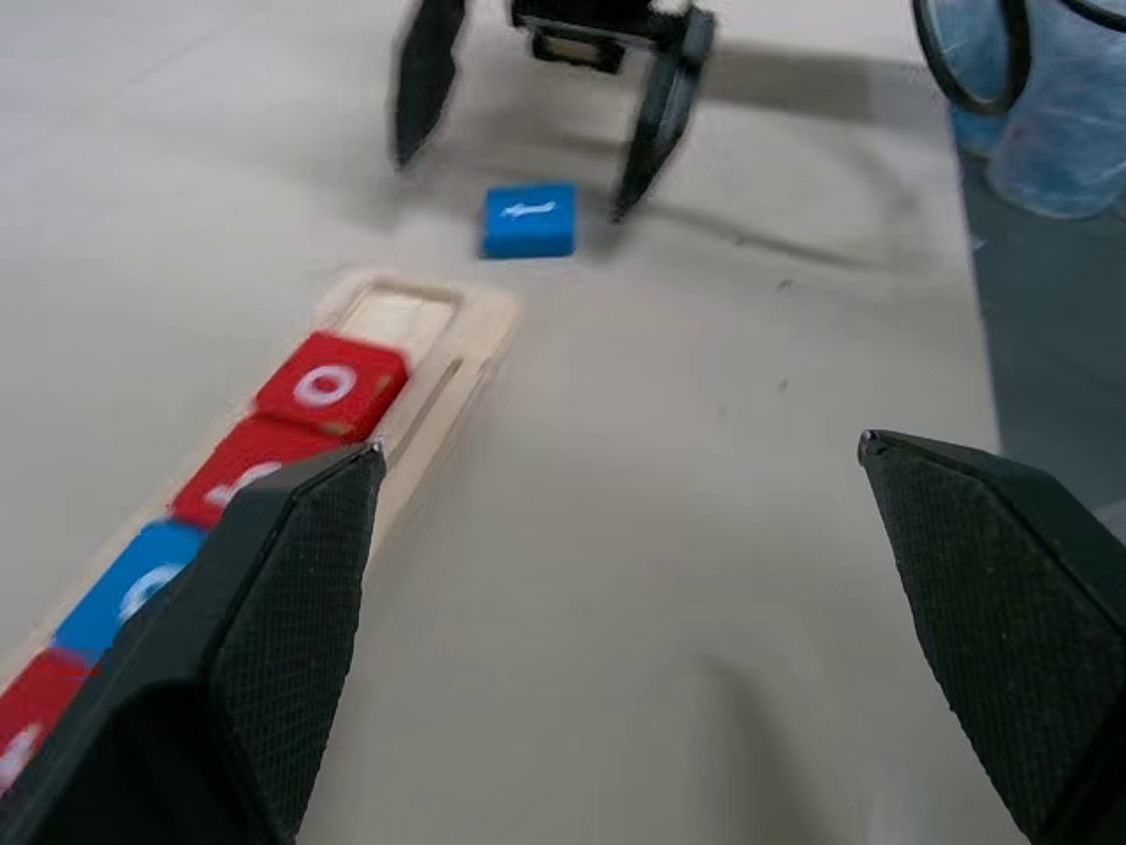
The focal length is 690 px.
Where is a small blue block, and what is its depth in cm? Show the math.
Location: (530, 220)
Opposite edges: (486, 221), (574, 221)
Span in pixels = 574 - 486 = 88 px
Actual span ≈ 3.0 cm
Depth = focal length · actual span / span in pixels = 690 · 3.0 / 88 = 23.5 cm
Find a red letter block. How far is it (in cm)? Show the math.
Location: (338, 382)
Opposite edges: (281, 368), (392, 401)
Span in pixels = √((392 - 281)² + (401 - 368)²) = 116 px
Actual span ≈ 3.3 cm
Depth = focal length · actual span / span in pixels = 690 · 3.3 / 116 = 19.6 cm
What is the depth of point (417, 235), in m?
0.245
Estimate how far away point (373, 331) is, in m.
0.210
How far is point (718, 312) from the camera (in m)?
0.210
